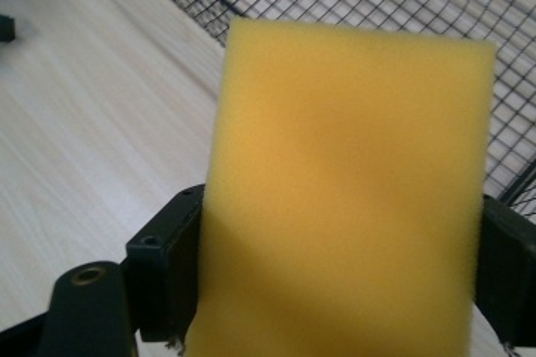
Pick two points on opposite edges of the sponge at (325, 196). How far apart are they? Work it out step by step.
Actual span ≈ 6.8 cm
Opposite edges: (206, 186), (480, 211)
Span in pixels = sqrt((480 - 206)^2 + (211 - 186)^2) = 275 px
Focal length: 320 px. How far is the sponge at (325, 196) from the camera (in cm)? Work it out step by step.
Distance = focal length * actual span / span in pixels = 320 * 6.8 / 275 = 7.9 cm
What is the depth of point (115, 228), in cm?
22.9
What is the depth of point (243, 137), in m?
0.078
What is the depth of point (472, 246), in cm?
7.9
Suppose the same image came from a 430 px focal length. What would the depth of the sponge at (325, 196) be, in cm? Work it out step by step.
Distance = focal length * actual span / span in pixels = 430 * 6.8 / 275 = 10.6 cm
